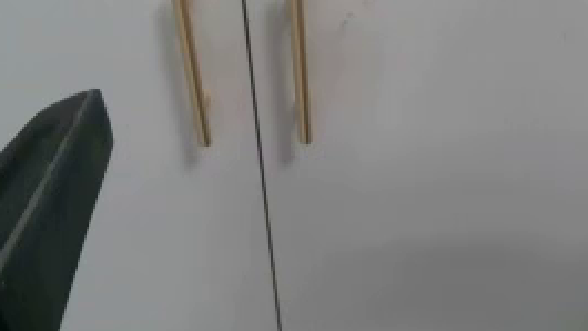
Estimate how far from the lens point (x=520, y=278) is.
72.2 cm.
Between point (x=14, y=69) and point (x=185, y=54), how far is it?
13.2 cm.
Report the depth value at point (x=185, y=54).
51.7 cm.
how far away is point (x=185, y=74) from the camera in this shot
53.1 cm.
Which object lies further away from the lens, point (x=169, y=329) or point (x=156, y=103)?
Point (x=169, y=329).
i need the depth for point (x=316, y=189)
63.0 cm.
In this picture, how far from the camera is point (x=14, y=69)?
54.0 cm.
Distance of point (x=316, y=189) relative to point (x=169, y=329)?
24.6 cm.
